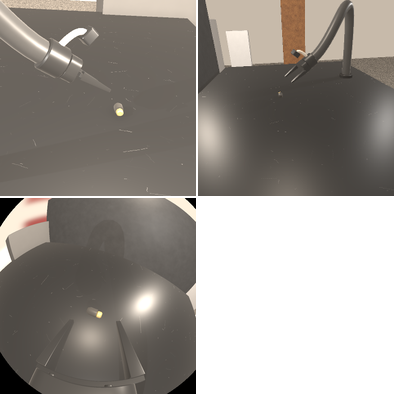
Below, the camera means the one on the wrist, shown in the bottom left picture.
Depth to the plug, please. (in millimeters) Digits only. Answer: 183
